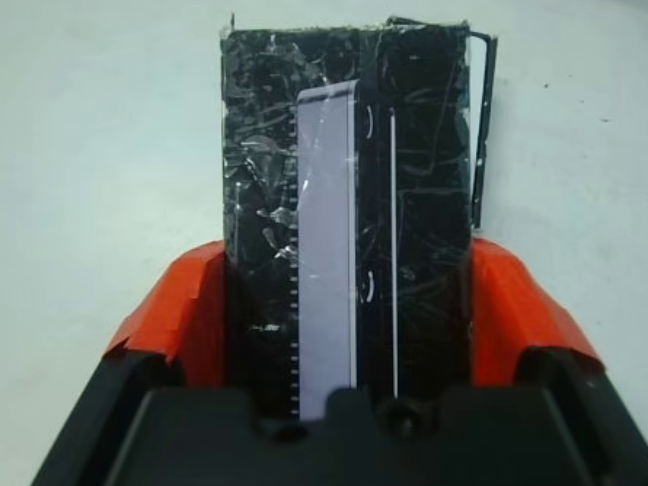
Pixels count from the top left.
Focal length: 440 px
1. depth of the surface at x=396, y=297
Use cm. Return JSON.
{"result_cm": 10.7}
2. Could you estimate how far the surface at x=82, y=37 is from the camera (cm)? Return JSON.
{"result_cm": 23.0}
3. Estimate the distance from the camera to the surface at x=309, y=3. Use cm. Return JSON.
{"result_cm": 25.3}
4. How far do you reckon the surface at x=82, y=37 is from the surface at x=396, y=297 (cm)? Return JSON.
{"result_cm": 21.4}
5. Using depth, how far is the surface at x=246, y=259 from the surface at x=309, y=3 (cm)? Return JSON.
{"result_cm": 19.3}
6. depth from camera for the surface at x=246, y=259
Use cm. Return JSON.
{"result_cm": 11.4}
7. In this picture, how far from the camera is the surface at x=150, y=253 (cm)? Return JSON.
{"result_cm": 16.0}
